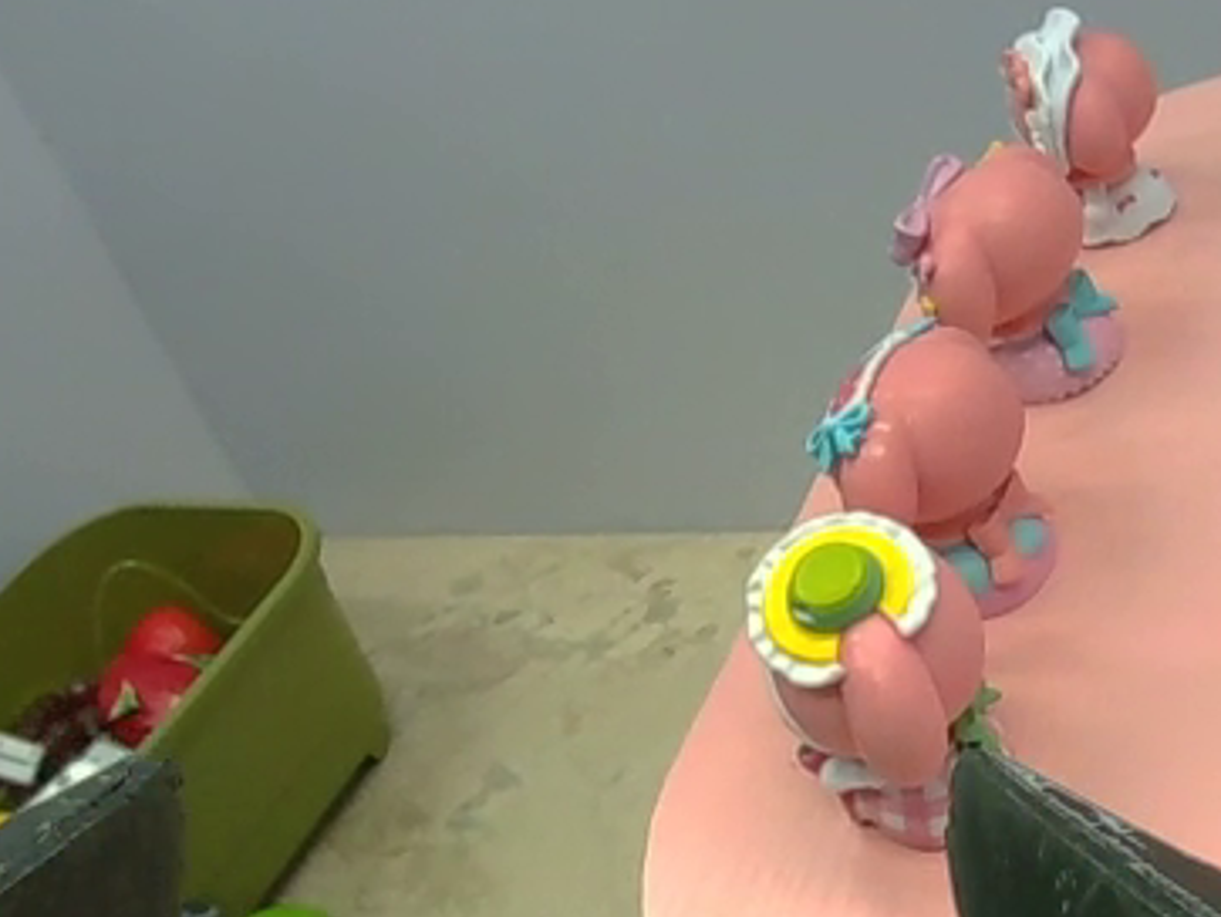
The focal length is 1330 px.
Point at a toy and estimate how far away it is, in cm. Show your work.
Position in the image: (1077, 79)
Opposite edges: (1043, 26), (1157, 225)
Span in the image = √((1157 − 1043)² + (225 − 26)²) = 229 px
Physical span ≈ 6.4 cm
Depth = focal length × physical span ÷ span in the image = 1330 × 6.4 ÷ 229 = 37.2 cm
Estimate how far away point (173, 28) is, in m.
0.870
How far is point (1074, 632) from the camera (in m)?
0.268
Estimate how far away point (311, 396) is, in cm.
106.4
